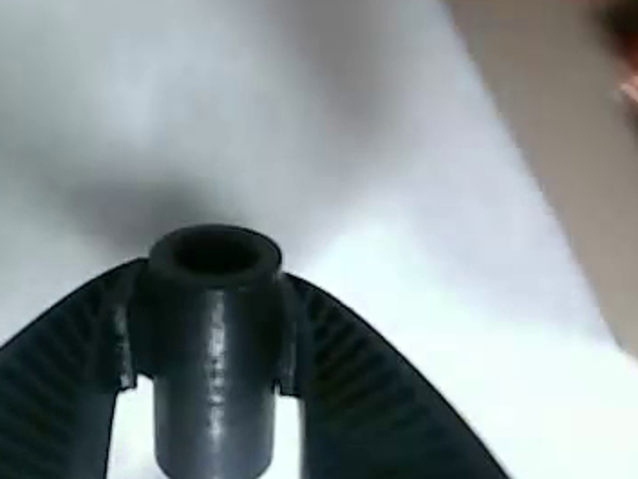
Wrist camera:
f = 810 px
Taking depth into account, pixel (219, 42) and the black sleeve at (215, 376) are 5 cm apart.
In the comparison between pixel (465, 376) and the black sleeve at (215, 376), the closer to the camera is the black sleeve at (215, 376).
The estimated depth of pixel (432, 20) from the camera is 12 cm.
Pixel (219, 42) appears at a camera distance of 12 cm.
